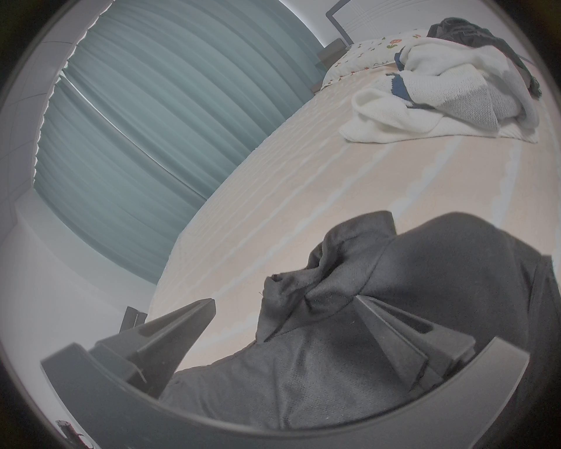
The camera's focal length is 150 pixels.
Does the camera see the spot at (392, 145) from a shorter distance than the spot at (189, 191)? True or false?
True.

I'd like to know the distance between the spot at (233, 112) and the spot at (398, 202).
1320 millimetres.

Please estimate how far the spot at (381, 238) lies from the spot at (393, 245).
14 millimetres.

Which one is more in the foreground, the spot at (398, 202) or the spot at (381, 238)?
The spot at (381, 238).

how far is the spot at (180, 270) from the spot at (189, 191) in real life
984 millimetres.

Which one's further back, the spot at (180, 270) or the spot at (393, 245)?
The spot at (180, 270).

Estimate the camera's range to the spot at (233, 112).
994 millimetres.

